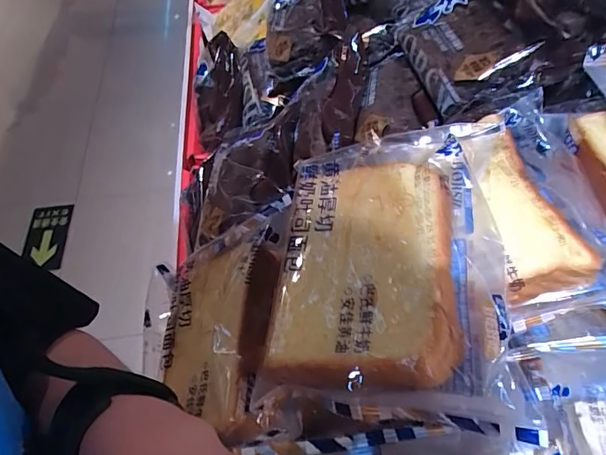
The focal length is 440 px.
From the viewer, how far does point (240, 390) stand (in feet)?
0.683

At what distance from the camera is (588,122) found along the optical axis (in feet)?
0.809

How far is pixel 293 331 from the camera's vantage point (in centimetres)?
19.8

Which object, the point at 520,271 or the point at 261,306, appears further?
the point at 261,306

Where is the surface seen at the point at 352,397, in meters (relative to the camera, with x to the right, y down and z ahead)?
(0.021, 0.071, 0.185)

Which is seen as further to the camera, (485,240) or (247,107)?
(247,107)

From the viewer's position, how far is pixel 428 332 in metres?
0.174

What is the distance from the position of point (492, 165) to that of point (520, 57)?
0.080 metres

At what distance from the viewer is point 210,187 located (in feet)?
1.148

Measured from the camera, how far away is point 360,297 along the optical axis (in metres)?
0.195

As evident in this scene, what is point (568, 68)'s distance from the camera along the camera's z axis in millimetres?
264

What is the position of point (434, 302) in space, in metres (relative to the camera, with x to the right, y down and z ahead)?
(0.053, 0.030, 0.179)

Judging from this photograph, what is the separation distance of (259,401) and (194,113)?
353 millimetres

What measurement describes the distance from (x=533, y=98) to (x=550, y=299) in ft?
0.438

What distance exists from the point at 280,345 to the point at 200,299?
94 millimetres

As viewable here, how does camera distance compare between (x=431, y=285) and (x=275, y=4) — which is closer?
(x=431, y=285)

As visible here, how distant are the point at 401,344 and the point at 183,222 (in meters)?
0.275

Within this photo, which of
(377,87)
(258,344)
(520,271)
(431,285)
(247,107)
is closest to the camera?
(431,285)

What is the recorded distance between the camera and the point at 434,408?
0.172m

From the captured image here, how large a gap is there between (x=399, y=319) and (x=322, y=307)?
0.119ft

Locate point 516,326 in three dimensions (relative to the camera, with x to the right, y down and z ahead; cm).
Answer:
(9.6, 4.4, 19.8)

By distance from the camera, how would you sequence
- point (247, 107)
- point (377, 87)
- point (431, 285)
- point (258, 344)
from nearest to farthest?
point (431, 285) → point (258, 344) → point (377, 87) → point (247, 107)

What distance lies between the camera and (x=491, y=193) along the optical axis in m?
0.234
